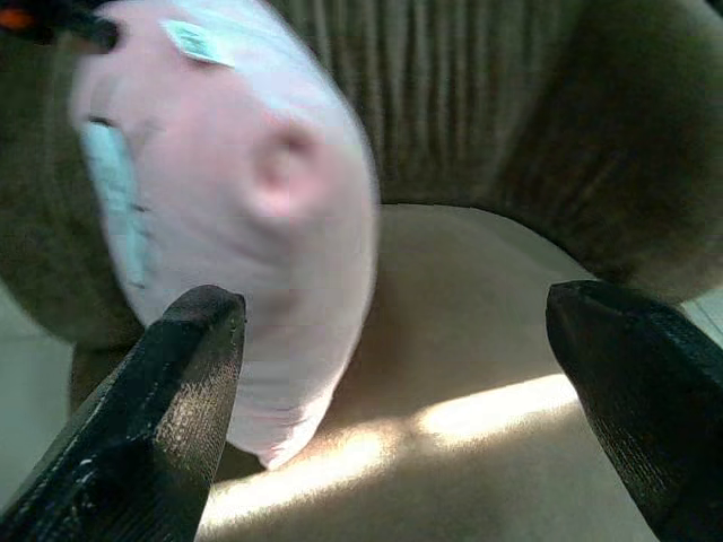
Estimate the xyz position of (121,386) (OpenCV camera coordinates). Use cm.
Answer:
(-3.4, 1.7, 6.5)

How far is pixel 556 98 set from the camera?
0.583 meters

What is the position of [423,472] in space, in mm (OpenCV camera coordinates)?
(57, 185, 410)

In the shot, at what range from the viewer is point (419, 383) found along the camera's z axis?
463mm

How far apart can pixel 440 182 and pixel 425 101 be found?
12.1cm

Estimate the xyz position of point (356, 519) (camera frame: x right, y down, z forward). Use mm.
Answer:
(-3, 215, 387)

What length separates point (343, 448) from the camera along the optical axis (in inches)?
16.39

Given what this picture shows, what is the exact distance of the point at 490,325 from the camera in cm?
52.5

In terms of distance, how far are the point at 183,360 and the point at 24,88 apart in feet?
1.359

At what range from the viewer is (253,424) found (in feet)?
1.050

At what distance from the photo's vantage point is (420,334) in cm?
50.5

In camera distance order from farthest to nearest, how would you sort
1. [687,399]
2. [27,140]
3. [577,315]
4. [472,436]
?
[472,436] > [27,140] > [577,315] > [687,399]

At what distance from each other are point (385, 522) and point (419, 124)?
0.465 meters

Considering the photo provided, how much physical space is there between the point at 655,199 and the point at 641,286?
0.123m

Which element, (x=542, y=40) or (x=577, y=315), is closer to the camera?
(x=577, y=315)

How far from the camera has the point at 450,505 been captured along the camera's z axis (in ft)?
1.312

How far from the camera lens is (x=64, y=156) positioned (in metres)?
0.379

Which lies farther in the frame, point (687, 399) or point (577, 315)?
point (577, 315)

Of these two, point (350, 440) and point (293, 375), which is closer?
point (293, 375)

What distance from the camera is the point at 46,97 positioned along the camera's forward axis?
37.0 cm

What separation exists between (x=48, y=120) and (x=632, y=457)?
44.6cm

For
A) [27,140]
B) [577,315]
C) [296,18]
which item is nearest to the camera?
[577,315]

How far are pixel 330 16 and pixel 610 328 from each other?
549 mm
